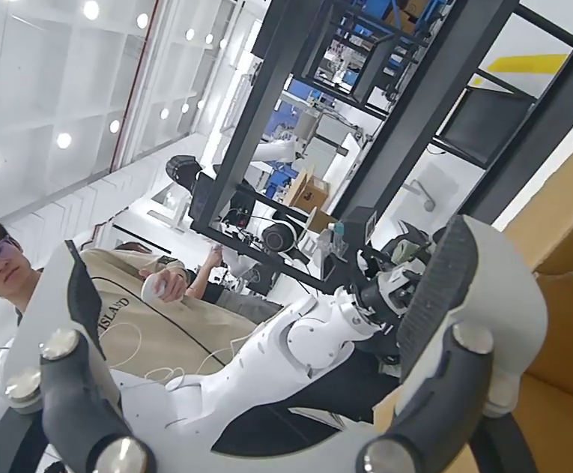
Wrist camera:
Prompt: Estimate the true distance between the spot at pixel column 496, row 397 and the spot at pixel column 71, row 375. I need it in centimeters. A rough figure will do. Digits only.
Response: 9

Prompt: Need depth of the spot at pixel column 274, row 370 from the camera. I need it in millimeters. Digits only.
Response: 571

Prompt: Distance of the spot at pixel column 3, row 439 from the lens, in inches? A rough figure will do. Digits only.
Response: 3

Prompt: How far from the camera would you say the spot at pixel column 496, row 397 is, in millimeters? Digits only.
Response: 81

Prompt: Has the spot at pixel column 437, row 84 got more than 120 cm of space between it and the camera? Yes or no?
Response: no

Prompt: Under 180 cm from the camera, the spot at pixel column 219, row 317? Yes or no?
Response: yes

